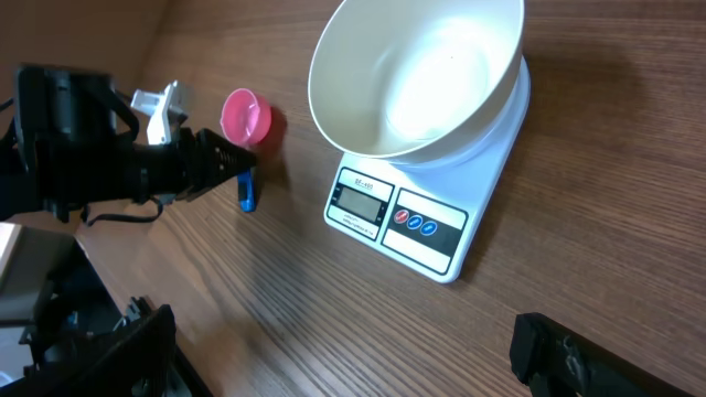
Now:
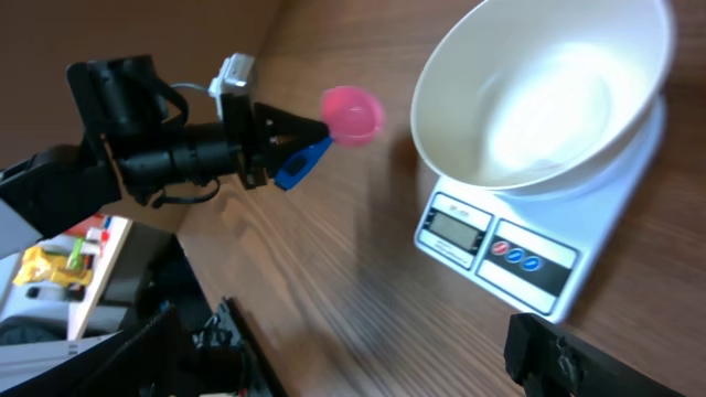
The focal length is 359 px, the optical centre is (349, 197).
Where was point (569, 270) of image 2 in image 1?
[460, 231]
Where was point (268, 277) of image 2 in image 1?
[181, 270]
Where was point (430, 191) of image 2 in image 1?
[336, 167]
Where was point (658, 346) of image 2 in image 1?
[531, 289]
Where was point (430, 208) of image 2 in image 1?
[337, 184]
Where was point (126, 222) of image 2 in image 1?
[13, 227]
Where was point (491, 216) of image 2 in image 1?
[392, 187]
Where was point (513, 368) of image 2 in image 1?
on the gripper
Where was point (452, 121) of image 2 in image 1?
[350, 95]
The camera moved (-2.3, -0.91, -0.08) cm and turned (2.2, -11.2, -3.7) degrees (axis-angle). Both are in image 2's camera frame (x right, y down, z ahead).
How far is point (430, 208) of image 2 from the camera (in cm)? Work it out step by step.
In image 1: (337, 184)
Lens distortion: small
With the camera's turn undone = (337, 184) rotated by (-2.2, 11.2, 3.7) degrees = (408, 199)
Parallax in x = 408 - 430 = -22 px
Pixels from centre = 408 - 349 = 59 px
Depth = (focal length * move right - pixels from centre * move ahead) / parallax = (359 * (-2.3) - 59 * (-0.08)) / (-22) = (-825.7 - (-4.72)) / (-22) = -820.98 / (-22) = 37.3 cm
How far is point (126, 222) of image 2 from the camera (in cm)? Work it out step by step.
In image 1: (13, 227)
Lens distortion: small
With the camera's turn undone = (13, 227) rotated by (-2.2, 11.2, 3.7) degrees = (123, 219)
Parallax in x = 123 - 126 = -3 px, too small to triangulate
Estimated depth ≈ 182.6 cm
